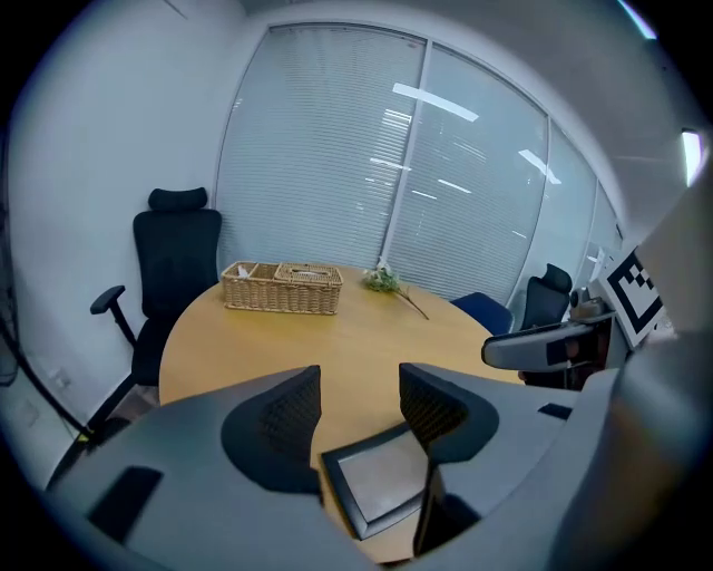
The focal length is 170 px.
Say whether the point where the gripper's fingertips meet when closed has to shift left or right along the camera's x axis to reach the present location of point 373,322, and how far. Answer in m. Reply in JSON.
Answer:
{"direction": "right", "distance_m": 0.038}

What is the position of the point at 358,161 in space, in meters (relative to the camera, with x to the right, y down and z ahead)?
(0.005, -0.621, 0.731)

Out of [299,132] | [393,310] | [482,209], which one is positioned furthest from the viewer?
[482,209]

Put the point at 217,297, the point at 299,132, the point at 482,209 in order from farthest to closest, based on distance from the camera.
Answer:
the point at 482,209 > the point at 299,132 > the point at 217,297

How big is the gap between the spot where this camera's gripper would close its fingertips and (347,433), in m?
0.167

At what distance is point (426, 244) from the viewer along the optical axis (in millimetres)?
899

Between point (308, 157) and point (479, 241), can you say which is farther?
point (479, 241)

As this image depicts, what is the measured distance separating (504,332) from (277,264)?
35.86 inches

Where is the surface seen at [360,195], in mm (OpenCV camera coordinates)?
(16, -455, 799)

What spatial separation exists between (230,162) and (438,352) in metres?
1.284

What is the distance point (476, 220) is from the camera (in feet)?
2.769

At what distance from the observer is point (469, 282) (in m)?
0.991

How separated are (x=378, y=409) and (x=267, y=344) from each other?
9.25 inches

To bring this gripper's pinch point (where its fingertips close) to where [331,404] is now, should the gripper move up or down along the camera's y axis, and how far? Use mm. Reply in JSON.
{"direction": "down", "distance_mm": 127}

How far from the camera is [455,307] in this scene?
0.708 m

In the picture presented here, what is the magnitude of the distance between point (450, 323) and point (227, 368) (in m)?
0.637

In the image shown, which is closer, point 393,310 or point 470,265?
point 393,310

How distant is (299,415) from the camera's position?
70mm

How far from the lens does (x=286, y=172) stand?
0.732m

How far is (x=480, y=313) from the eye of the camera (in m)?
0.717

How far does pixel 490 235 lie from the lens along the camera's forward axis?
0.877 metres

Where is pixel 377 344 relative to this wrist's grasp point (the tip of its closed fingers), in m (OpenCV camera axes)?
(0.039, 0.086, 0.270)

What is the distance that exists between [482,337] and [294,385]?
654 millimetres

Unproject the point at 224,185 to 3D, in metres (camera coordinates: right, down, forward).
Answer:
(-0.751, -0.562, 0.721)

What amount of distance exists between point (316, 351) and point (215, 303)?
0.977 feet

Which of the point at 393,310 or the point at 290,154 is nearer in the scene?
the point at 393,310

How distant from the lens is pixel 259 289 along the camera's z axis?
36.3 centimetres
